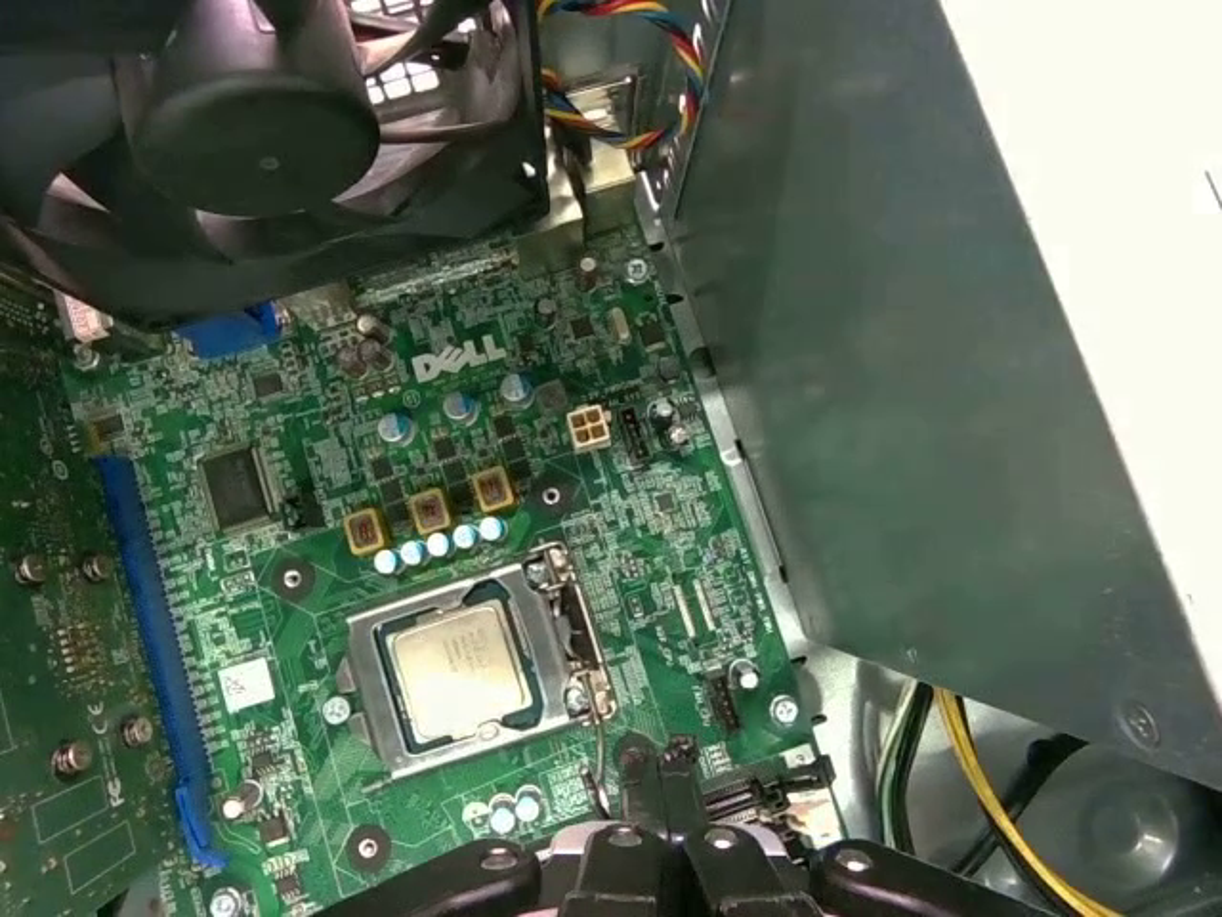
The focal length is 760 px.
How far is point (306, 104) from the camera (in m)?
0.114
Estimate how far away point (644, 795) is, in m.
0.129
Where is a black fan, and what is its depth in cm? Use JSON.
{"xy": [214, 170], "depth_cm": 12.1}
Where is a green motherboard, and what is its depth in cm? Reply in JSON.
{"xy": [447, 535], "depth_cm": 20.8}
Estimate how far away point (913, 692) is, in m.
0.202
